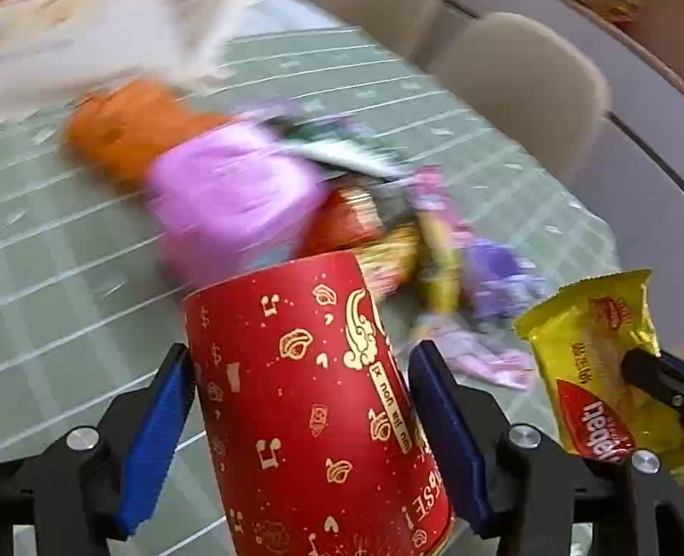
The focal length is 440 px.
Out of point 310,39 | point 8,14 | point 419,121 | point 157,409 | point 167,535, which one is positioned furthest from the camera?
point 310,39

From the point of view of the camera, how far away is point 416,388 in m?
0.11

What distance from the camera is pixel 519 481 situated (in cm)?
6.8

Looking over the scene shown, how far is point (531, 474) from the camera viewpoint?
0.217 feet

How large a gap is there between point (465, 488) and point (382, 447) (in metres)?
0.03

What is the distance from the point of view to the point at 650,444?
18.5cm

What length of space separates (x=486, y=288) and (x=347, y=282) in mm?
262

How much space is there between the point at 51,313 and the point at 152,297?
0.07m

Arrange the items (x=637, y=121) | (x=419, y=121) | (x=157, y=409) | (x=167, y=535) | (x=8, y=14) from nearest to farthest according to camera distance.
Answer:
1. (x=157, y=409)
2. (x=167, y=535)
3. (x=8, y=14)
4. (x=419, y=121)
5. (x=637, y=121)

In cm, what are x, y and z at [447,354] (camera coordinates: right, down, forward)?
(8.1, 5.9, 32.8)

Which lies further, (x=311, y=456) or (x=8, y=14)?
(x=8, y=14)

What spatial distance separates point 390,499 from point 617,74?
1.23 m

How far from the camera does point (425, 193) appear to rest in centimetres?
39.0

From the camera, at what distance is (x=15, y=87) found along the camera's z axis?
0.32 meters

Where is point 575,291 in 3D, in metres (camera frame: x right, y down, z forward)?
(0.126, 0.009, 0.215)

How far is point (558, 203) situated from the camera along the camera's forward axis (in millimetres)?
535

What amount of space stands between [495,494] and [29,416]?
0.831ft

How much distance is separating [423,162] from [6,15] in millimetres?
480

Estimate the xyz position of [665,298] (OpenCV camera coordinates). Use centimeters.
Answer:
(95.0, 7.9, 103.6)

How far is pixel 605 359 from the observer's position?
0.20m

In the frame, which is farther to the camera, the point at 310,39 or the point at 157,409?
the point at 310,39

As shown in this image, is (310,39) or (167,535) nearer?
(167,535)

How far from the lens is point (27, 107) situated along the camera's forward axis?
337 millimetres
